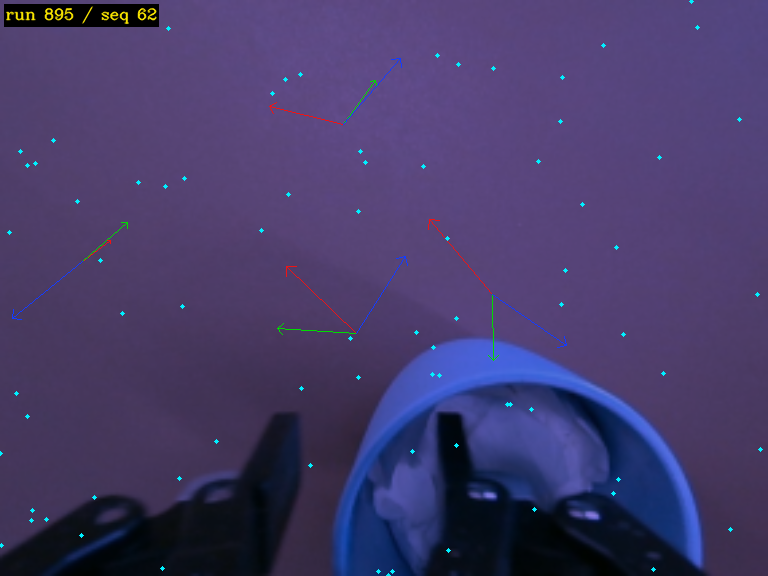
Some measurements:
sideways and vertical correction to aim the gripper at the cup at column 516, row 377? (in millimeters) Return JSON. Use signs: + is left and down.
{"left_mm": -40, "down_mm": -25}
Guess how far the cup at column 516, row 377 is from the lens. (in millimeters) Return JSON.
{"result_mm": 148}
